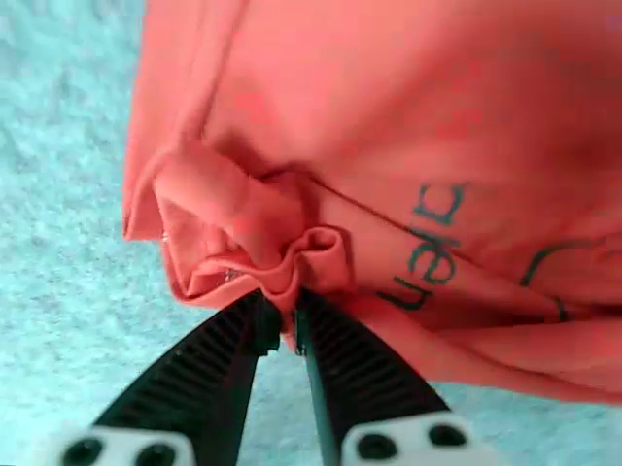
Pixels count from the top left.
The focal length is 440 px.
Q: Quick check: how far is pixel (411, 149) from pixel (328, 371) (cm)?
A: About 5.9 centimetres.
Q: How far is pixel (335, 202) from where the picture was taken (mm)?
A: About 125 millimetres.
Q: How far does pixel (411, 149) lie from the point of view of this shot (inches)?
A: About 4.5 inches.
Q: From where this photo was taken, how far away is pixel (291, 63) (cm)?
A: About 10.7 centimetres.
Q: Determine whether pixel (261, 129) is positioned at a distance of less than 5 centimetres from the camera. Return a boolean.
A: False
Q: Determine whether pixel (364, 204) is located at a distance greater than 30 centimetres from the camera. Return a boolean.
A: False
